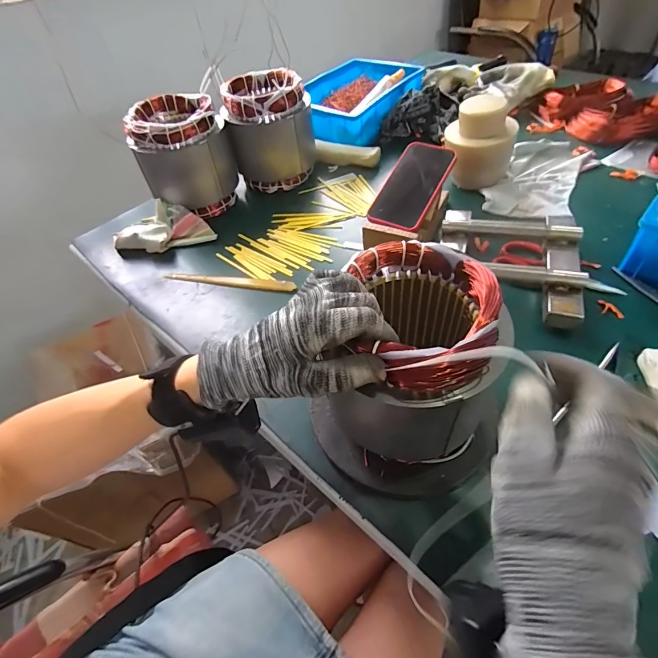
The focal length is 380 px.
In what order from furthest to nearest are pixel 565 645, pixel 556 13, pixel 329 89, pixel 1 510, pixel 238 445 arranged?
1. pixel 556 13
2. pixel 238 445
3. pixel 329 89
4. pixel 1 510
5. pixel 565 645

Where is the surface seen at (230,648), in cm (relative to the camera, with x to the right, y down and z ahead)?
(-10.6, 34.4, 40.7)

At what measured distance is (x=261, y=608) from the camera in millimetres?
445

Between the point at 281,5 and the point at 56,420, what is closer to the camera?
the point at 56,420

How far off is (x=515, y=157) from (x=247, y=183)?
0.497m

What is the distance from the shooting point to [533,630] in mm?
149

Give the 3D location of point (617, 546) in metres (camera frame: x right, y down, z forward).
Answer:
(0.117, 0.088, 0.153)

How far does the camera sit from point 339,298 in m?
0.264

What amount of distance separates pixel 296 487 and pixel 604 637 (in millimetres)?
1018

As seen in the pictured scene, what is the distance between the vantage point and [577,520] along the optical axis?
6.14 inches

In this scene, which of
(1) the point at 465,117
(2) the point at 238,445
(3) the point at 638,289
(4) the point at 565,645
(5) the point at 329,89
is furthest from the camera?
(2) the point at 238,445

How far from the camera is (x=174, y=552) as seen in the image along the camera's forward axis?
0.555 meters

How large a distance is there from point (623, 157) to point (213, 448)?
1163 mm

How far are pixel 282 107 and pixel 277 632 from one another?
72.0 cm

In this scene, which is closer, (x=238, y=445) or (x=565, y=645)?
(x=565, y=645)

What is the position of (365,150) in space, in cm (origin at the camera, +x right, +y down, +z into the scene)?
(7.0, -34.5, 73.5)

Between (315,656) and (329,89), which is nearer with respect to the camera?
(315,656)

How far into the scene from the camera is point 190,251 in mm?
631

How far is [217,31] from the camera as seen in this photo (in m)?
0.916

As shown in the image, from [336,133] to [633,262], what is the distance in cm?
54.4

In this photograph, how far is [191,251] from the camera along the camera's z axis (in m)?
0.632

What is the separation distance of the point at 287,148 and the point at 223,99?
161 millimetres

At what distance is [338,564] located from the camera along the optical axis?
511 millimetres
